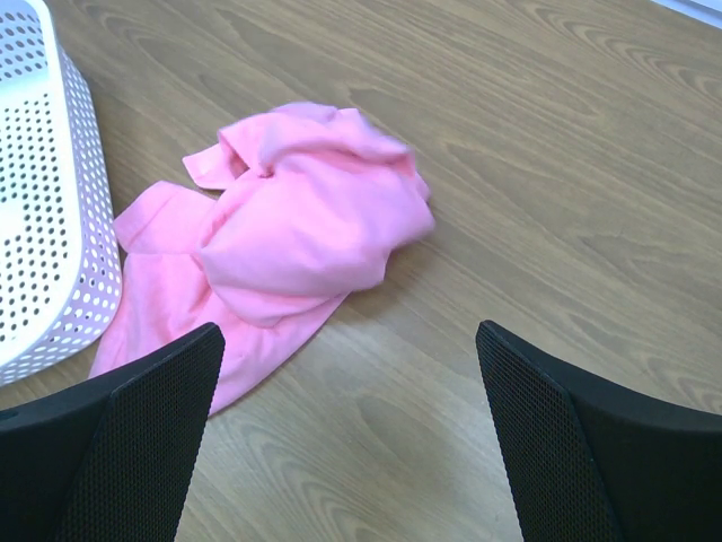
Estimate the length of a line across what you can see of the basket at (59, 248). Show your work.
True size ≈ 25.5 cm
Edge pixels: (60, 46), (60, 360)
Apparent size = 360 - 46 = 314 px
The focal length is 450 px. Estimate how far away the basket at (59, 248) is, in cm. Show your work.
Distance = focal length * true size / apparent size = 450 * 25.5 / 314 = 36.5 cm
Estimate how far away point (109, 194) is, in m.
0.407
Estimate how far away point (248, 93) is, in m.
0.426
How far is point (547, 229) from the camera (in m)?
0.348
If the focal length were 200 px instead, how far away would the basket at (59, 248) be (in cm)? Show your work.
Distance = focal length * true size / apparent size = 200 * 25.5 / 314 = 16.2 cm
